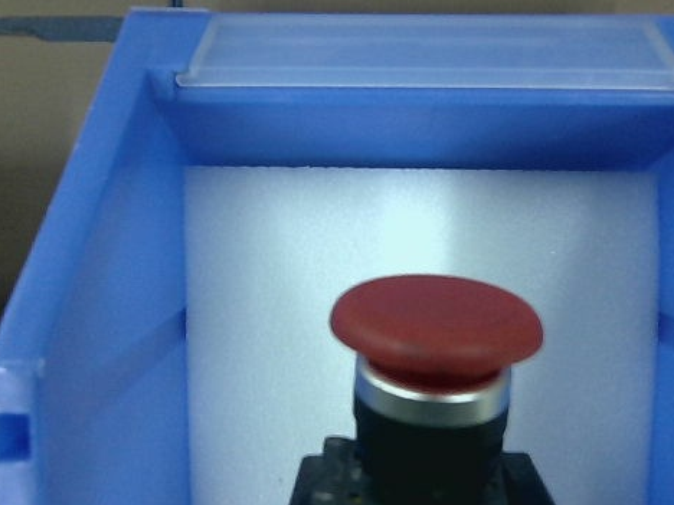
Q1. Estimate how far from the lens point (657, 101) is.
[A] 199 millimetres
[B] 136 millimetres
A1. A

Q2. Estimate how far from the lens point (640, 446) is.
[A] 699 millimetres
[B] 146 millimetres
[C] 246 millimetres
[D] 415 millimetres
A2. C

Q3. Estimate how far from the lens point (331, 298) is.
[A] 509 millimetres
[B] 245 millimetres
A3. B

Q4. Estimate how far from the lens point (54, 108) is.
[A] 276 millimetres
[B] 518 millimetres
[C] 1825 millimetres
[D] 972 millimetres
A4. A

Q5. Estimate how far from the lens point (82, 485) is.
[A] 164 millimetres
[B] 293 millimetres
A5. A

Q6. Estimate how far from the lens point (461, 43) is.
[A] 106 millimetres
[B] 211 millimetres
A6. B

